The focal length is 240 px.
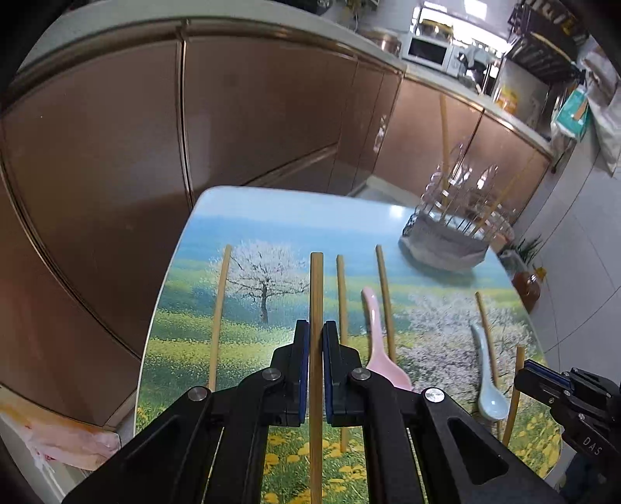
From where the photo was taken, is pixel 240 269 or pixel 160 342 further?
pixel 240 269

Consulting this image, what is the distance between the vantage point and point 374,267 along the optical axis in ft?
1.06

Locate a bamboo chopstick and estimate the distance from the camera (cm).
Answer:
[316,287], 13.4 cm

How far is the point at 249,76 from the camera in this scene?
0.30 m

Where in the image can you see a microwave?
(427, 50)

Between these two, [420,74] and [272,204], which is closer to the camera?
[272,204]

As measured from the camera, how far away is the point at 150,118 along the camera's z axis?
0.698ft

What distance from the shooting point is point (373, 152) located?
115.5cm

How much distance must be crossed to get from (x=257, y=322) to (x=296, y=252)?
0.11m

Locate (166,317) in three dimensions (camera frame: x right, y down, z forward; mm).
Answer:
(-162, 58, 220)

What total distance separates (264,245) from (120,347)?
372mm

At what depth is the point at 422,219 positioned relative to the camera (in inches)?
13.02

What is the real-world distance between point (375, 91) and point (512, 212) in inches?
37.04

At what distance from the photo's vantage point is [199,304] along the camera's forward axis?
24.0 cm

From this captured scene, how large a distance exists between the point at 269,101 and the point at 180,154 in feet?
0.68

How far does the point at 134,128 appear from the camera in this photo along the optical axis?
0.20m

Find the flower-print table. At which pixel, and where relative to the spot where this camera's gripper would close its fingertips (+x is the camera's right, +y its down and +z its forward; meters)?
(186, 310), offset (-0.140, 0.016, 0.101)

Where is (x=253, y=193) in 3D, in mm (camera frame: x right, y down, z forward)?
(-105, -120, 387)

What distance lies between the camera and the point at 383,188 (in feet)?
4.53

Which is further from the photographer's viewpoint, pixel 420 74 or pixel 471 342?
pixel 420 74
